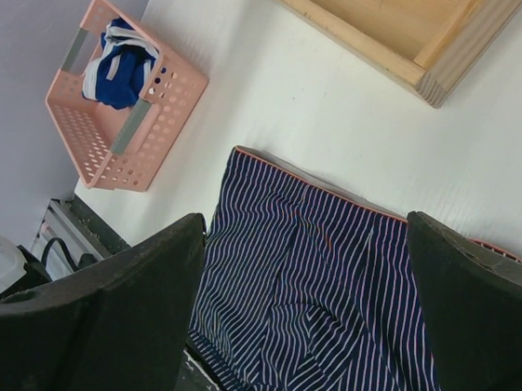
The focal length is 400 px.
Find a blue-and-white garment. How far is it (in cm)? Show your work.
Pixel: (119, 70)
Endpoints: (103, 103), (135, 31)
Span in pixels = √((135 − 103)² + (103 − 31)²) = 79 px
Actual span ≈ 11.5 cm
Distance from the camera = focal length × actual span ÷ span in pixels = 400 × 11.5 ÷ 79 = 58.2 cm
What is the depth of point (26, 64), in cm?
68.0
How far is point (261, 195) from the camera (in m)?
0.427
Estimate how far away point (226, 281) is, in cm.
44.4
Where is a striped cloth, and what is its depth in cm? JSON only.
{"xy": [308, 326], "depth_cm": 35.6}
